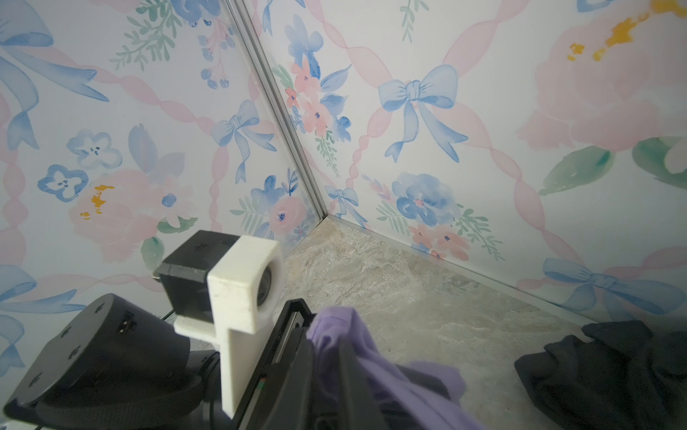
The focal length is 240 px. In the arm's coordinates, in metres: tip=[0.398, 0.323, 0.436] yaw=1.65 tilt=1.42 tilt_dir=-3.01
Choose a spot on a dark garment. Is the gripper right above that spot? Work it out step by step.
Dark garment: pixel (592, 397)
Where the gripper would land: (323, 354)
Error right in the image ≈ 0.241 m
Error up in the image ≈ 0.065 m (measured parallel to the ground, though from here the point appears below the landing spot)
Image right, in the arm's axes = (cos(yaw), sin(yaw)) = (cos(1.65), sin(1.65)) = (-0.079, 0.997)
Image up, in the arm's axes = (-sin(yaw), cos(yaw)) = (-0.997, -0.079)
Move = error right * image right + error up * image up = 0.241 * (-0.079, 0.997) + 0.065 * (-0.997, -0.079) = (-0.084, 0.235) m
Target = tip + move = (0.398, 0.323) + (-0.084, 0.235) = (0.314, 0.558) m
Length of the move = sqrt((-0.084)^2 + 0.235^2) = 0.250 m
Lined up (within 0.02 m)? 0.250 >= 0.02, so no
